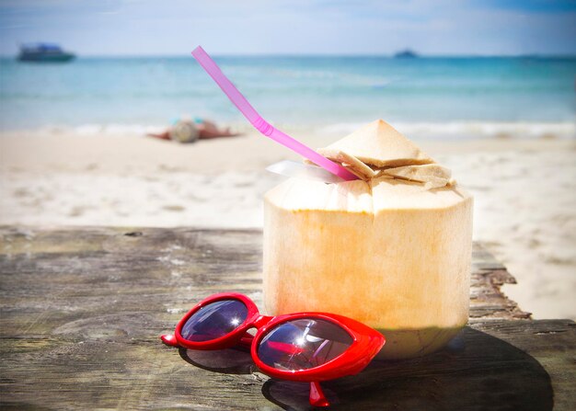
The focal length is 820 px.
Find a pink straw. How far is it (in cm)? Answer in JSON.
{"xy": [262, 121], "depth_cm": 46.9}
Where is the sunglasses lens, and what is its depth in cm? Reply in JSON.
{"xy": [303, 344], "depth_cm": 47.7}
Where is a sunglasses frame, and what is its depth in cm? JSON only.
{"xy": [267, 324], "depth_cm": 50.4}
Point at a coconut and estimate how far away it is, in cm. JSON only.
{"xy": [374, 244], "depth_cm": 48.1}
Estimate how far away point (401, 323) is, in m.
0.494
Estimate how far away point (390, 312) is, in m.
0.492
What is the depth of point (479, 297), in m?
0.646
